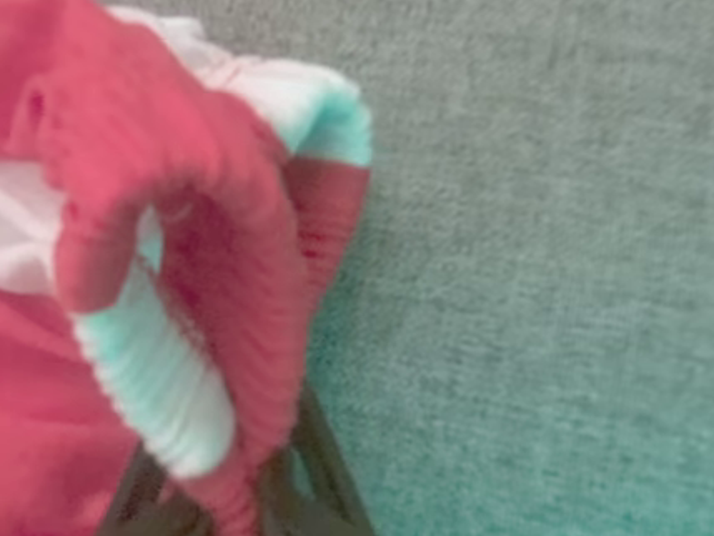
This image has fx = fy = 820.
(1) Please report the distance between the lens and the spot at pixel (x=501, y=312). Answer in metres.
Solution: 0.101
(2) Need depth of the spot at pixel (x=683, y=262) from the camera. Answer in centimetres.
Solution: 10.0
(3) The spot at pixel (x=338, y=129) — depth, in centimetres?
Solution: 9.3
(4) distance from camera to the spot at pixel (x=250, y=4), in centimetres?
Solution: 11.5
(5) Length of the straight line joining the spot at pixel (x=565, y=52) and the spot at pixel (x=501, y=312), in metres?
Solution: 0.033
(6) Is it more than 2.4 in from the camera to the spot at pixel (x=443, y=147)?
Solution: yes
